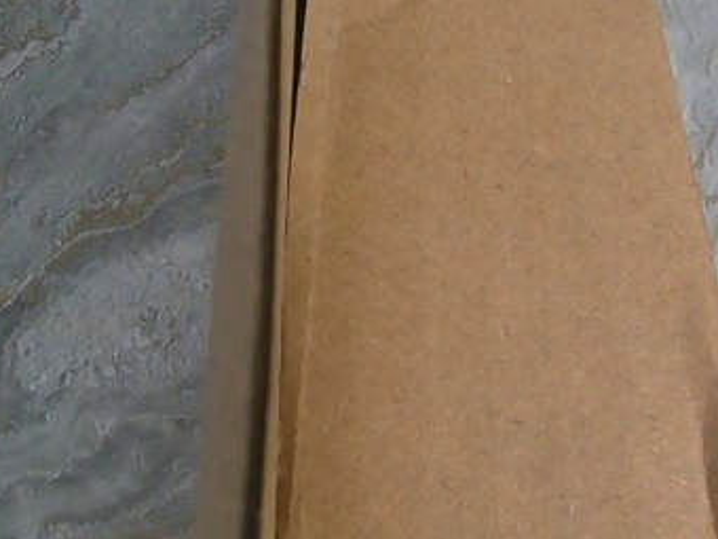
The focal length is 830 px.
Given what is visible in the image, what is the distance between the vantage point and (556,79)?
88 mm

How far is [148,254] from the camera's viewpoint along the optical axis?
0.290 metres

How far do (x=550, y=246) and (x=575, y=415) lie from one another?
1.7 cm

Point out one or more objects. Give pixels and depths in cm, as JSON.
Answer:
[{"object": "loose side panel", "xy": [241, 343], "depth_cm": 7.2}]

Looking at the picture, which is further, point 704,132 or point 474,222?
point 704,132

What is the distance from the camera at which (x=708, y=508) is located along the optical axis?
0.067 meters

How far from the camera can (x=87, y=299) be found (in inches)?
11.11

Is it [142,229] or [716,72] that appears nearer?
[142,229]

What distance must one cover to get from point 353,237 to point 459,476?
0.024m

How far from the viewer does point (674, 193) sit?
80 mm

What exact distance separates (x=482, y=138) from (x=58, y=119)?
0.883 feet

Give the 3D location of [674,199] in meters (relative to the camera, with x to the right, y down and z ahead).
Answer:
(0.031, -0.007, 0.080)

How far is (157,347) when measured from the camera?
0.892 feet

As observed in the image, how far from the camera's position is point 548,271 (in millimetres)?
77

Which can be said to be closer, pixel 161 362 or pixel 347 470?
pixel 347 470

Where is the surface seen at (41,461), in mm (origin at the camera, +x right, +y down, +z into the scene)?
(-91, 56, 254)

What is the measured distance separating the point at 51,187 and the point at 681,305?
270mm

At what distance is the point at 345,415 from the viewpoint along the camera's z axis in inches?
2.81
